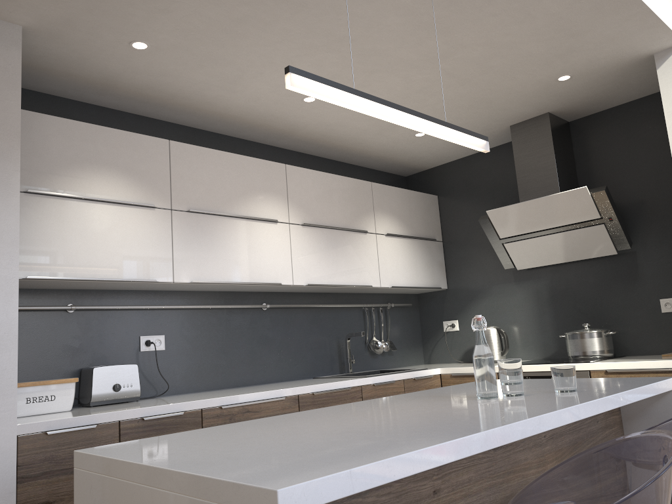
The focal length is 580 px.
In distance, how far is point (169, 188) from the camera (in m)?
3.17

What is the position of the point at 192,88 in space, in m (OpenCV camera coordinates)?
(-0.78, -0.89, 3.19)

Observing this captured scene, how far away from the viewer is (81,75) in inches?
116

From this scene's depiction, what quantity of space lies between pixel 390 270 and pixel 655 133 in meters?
1.97

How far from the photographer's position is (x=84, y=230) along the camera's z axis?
9.22ft

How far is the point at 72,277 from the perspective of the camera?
2.72 metres

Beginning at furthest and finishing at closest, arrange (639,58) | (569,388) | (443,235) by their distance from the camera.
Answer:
1. (443,235)
2. (639,58)
3. (569,388)

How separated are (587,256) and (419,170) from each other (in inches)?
65.7

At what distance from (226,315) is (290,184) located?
0.94m

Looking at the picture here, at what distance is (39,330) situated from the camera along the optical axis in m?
2.89

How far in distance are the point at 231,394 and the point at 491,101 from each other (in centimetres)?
237

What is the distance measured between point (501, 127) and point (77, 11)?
9.32ft

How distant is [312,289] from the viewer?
3.95 metres

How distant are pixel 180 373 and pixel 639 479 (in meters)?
2.53

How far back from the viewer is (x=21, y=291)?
9.39 feet

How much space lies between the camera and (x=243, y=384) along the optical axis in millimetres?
3651

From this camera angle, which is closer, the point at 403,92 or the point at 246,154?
the point at 403,92

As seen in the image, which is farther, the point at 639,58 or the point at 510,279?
the point at 510,279

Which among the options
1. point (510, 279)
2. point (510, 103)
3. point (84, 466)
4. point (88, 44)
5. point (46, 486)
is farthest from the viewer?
point (510, 279)

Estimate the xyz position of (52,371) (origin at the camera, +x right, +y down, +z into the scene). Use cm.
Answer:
(-141, 59, 290)

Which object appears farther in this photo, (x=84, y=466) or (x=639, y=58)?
(x=639, y=58)

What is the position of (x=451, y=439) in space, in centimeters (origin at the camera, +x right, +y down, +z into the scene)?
(23, 37, 116)

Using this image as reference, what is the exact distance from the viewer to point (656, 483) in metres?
1.22
